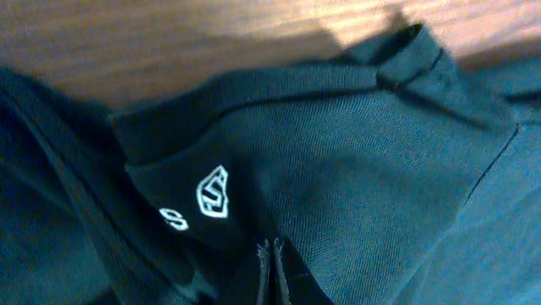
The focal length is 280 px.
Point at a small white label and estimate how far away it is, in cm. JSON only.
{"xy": [175, 220], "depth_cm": 11.3}
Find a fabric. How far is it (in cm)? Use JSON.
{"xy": [325, 182], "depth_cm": 12.9}
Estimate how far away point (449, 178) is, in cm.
16.0
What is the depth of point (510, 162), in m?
0.18
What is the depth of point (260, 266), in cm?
7.2
